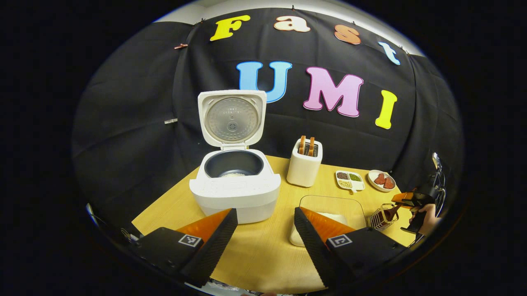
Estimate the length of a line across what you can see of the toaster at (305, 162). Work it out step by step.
Real size ~ 12.2 cm
Endpoints: (290, 159), (320, 166)
Apparent size = sqrt((320 - 290)**2 + (166 - 159)**2) = 31 px
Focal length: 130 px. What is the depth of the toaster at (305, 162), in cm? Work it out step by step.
Depth = focal length * real size / apparent size = 130 * 12.2 / 31 = 51.2 cm
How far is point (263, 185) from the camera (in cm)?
27.8
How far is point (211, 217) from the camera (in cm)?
11.5
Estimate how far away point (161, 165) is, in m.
0.731
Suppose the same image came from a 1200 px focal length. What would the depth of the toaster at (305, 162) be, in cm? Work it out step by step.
Depth = focal length * real size / apparent size = 1200 * 12.2 / 31 = 472.3 cm
